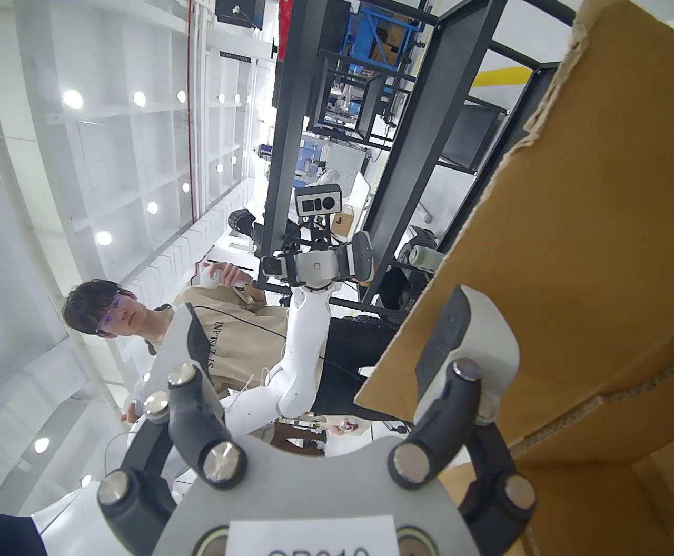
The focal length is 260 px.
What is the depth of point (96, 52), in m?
2.803
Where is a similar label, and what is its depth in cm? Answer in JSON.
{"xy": [310, 537], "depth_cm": 4.7}
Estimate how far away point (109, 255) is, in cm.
369.8
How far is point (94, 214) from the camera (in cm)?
335.0
